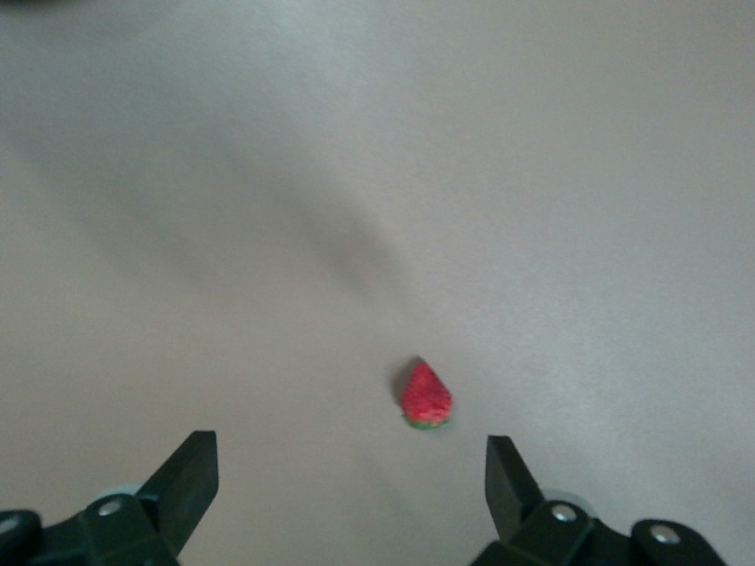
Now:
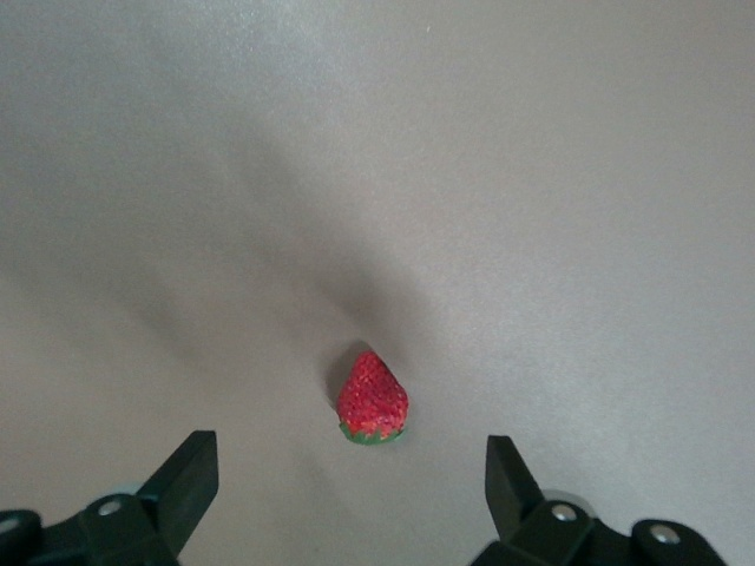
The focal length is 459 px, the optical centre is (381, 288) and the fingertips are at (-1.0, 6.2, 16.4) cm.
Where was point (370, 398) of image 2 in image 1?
[425, 396]
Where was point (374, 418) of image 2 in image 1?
[428, 410]
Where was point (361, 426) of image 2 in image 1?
[419, 416]
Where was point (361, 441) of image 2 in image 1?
[418, 427]
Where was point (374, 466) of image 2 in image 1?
[426, 447]
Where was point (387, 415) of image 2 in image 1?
[437, 409]
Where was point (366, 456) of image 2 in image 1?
[421, 439]
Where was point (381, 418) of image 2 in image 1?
[433, 410]
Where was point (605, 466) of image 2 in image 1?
[601, 451]
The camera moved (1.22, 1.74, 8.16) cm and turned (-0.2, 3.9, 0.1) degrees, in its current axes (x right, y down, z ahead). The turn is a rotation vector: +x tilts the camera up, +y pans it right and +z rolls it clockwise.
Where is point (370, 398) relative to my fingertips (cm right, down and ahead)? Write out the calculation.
In image 1: (425, 396)
Lens distortion: small
Corrected for the turn = (425, 396) rotated by (0.2, -3.9, -0.1) degrees = (394, 394)
Parallax in x = 394 - 370 = 24 px
Pixels from centre = 394 - 381 = 13 px
Depth = (focal length * move right - pixels from centre * move ahead) / parallax = (459 * 1.22 - 13 * 8.16) / 24 = (559.98 - 106.08) / 24 = 453.9 / 24 = 18.9 cm
Right of the camera = (x - centre x) * depth / focal length = (370 - 381) * 18.9 / 459 = -0.5 cm
Down from the camera = (y - centre y) * depth / focal length = (398 - 288) * 18.9 / 459 = 4.5 cm
Offset = (right, down, depth) - fingertips = (-0.5, 4.5, 18.9) - (-1.0, 6.2, 16.4) = (0.5, -1.7, 2.5) cm
Between the fingers? no
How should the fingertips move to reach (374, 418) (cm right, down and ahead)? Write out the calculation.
In image 1: (428, 410)
Lens distortion: small
Corrected for the turn = (428, 410) rotated by (0.2, -3.9, -0.1) degrees = (397, 408)
Parallax in x = 397 - 374 = 23 px
Pixels from centre = 397 - 381 = 16 px
Depth = (focal length * move right - pixels from centre * move ahead) / parallax = (459 * 1.22 - 16 * 8.16) / 23 = (559.98 - 130.56) / 23 = 429.42 / 23 = 18.7 cm
Right of the camera = (x - centre x) * depth / focal length = (374 - 381) * 18.7 / 459 = -0.3 cm
Down from the camera = (y - centre y) * depth / focal length = (418 - 288) * 18.7 / 459 = 5.3 cm
Offset = (right, down, depth) - fingertips = (-0.3, 5.3, 18.7) - (-1.0, 6.2, 16.4) = (0.7, -0.9, 2.3) cm
Between the fingers? no
